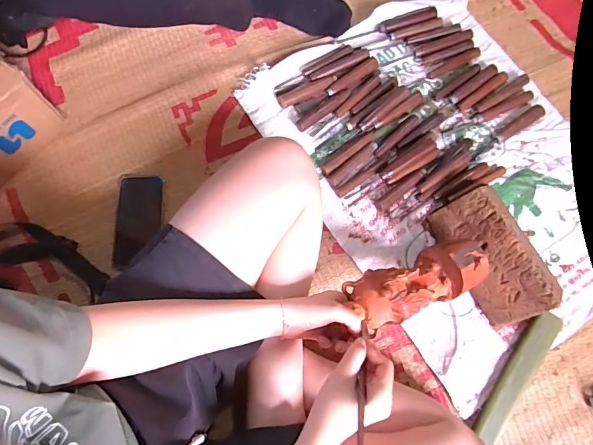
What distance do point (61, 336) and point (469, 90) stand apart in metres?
0.725

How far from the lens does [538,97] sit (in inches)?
27.79

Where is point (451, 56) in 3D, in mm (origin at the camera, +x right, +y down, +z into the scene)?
(295, -316, 728)

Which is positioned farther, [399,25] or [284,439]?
[399,25]

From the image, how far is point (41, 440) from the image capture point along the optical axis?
0.999 feet

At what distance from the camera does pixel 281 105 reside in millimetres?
706

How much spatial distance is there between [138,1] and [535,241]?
0.715 metres

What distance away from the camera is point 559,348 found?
605 millimetres

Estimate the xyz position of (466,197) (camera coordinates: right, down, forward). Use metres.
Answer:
(0.271, -0.040, 0.611)

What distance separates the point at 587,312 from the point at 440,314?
0.758 feet

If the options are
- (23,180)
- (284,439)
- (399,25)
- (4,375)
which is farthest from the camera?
(399,25)

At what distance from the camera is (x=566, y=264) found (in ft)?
2.073

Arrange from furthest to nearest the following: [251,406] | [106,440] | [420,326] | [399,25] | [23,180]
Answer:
[399,25], [23,180], [420,326], [251,406], [106,440]

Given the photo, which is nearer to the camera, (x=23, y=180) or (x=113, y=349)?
(x=113, y=349)

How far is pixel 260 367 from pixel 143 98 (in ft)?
1.711

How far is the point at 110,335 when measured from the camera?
1.219 ft

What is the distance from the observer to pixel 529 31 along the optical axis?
0.758 m

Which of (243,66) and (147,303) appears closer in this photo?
(147,303)

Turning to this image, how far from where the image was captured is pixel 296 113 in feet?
2.314

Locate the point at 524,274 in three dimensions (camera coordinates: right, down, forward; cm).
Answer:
(34.1, 7.8, 57.3)

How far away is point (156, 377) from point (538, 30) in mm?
902

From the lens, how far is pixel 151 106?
0.705 meters

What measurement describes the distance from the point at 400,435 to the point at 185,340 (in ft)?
0.963
